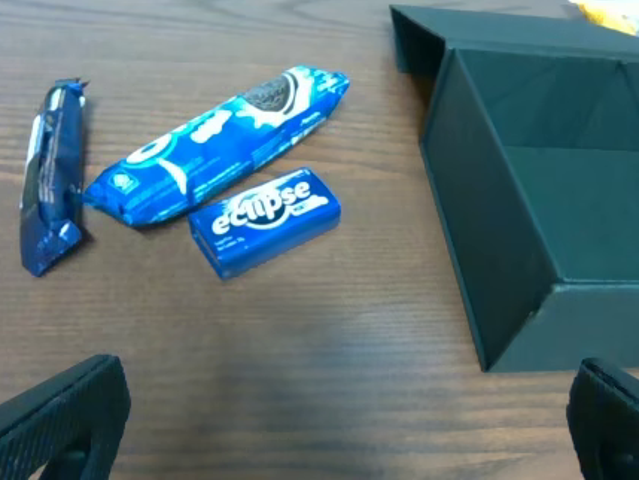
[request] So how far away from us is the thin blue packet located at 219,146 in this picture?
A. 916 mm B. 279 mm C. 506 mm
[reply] B
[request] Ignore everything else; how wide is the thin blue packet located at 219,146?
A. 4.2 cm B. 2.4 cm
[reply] A
